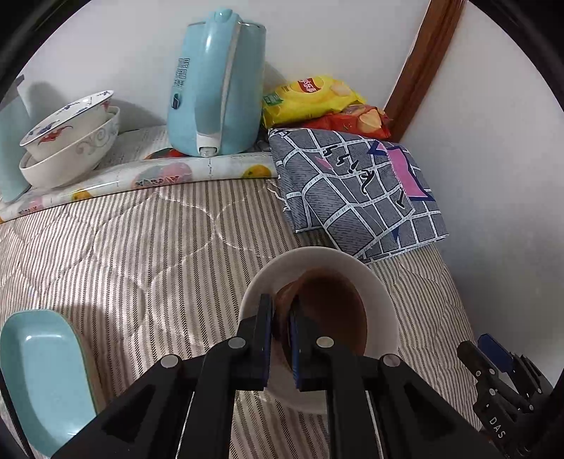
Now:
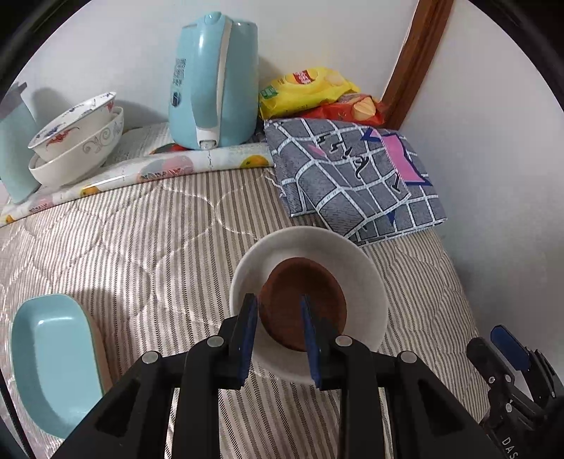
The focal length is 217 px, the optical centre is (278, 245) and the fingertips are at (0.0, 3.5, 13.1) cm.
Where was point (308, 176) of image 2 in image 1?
[316, 190]
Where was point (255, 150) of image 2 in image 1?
[258, 159]
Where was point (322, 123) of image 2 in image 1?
[328, 134]
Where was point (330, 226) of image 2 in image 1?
[338, 244]
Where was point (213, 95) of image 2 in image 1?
[218, 98]
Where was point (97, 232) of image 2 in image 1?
[87, 241]
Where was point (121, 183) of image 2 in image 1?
[115, 189]
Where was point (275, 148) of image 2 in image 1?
[280, 159]
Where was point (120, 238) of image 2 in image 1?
[112, 250]
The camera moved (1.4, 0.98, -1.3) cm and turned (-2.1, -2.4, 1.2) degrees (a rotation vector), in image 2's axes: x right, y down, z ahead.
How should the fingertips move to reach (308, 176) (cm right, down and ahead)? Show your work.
In image 1: (316, 190)
Lens distortion: small
With the camera's turn undone = (316, 190) rotated by (2.1, 2.4, -1.2) degrees = (325, 180)
Parallax in x = 325 - 308 = 17 px
Pixels from centre = 325 - 278 = 47 px
Depth = (focal length * move right - pixels from centre * move ahead) / parallax = (217 * 1.4 - 47 * (-1.3)) / 17 = (303.8 - (-61.1)) / 17 = 364.9 / 17 = 21.5 cm
Right of the camera ≈ 3.1 cm
Down from the camera ≈ -7.1 cm
Offset = (right, down, depth) - fingertips = (3.1, -7.1, 21.5) - (0.0, 3.5, 13.1) = (3.1, -10.6, 8.4) cm
Between the fingers? no
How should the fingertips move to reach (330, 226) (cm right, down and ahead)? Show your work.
In image 1: (338, 244)
Lens distortion: small
With the camera's turn undone = (338, 244) rotated by (2.1, 2.4, -1.2) degrees = (348, 235)
Parallax in x = 348 - 330 = 18 px
Pixels from centre = 348 - 278 = 70 px
Depth = (focal length * move right - pixels from centre * move ahead) / parallax = (217 * 1.4 - 70 * (-1.3)) / 18 = (303.8 - (-91)) / 18 = 394.8 / 18 = 21.9 cm
Right of the camera ≈ 5.4 cm
Down from the camera ≈ -2.0 cm
Offset = (right, down, depth) - fingertips = (5.4, -2.0, 21.9) - (0.0, 3.5, 13.1) = (5.4, -5.5, 8.8) cm
Between the fingers? no
